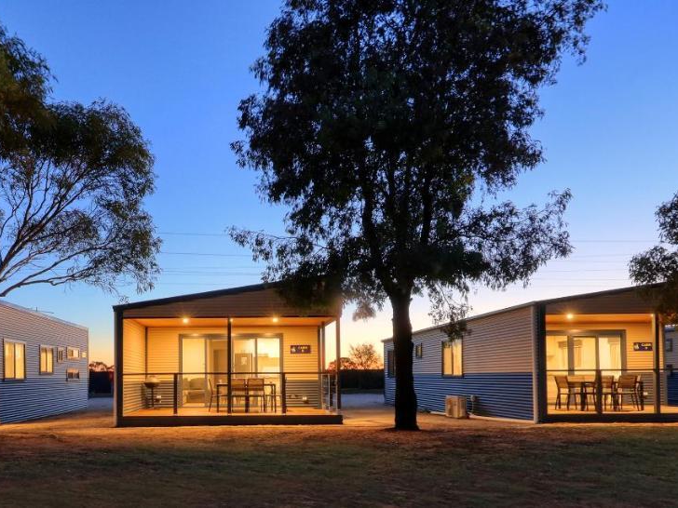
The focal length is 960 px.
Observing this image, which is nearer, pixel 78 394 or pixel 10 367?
pixel 10 367

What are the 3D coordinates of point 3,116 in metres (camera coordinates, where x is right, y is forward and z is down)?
(-4.79, 13.35, -1.96)

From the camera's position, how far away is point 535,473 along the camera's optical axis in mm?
11661

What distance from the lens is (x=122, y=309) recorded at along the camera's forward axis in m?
18.0

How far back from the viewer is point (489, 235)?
15506 mm

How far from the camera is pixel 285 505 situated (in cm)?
942

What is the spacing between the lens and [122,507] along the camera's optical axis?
9129mm

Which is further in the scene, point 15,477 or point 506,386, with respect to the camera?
point 506,386

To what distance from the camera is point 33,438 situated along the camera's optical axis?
1476 centimetres

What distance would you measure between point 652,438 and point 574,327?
301 inches

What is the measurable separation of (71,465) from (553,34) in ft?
32.1

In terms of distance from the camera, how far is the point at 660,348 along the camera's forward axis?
1996cm

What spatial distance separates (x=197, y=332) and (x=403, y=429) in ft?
23.6

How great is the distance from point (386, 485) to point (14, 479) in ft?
13.7

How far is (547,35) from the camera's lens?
15.5m

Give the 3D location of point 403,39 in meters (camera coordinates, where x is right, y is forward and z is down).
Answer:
(1.01, 15.28, -3.39)

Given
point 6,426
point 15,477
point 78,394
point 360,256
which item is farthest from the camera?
point 78,394

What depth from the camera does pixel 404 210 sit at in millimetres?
15251

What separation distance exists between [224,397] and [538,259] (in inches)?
330

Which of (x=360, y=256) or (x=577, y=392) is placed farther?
(x=577, y=392)

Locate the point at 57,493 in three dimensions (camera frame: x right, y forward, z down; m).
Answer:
(-2.92, 9.76, 2.49)

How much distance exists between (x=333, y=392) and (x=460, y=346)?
4992 mm

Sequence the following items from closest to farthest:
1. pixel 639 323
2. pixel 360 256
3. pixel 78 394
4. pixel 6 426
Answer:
1. pixel 360 256
2. pixel 6 426
3. pixel 639 323
4. pixel 78 394
